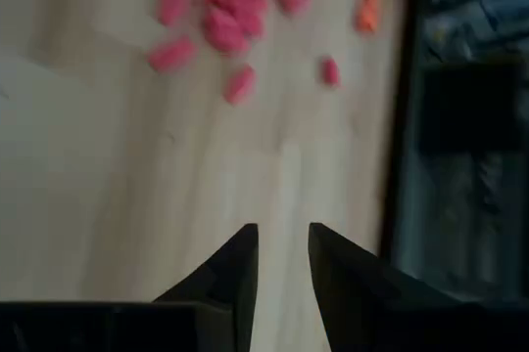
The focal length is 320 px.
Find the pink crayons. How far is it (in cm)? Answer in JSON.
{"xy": [222, 35], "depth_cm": 19.6}
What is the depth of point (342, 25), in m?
0.287
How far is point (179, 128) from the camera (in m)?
0.187
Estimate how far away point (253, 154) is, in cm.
22.3
